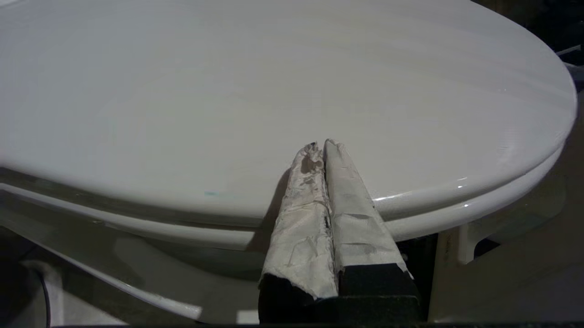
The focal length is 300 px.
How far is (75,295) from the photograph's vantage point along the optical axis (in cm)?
55.3

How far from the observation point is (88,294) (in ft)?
1.830

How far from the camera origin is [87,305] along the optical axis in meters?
0.550

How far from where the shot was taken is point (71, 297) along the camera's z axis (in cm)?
55.0

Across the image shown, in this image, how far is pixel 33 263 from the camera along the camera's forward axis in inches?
21.56
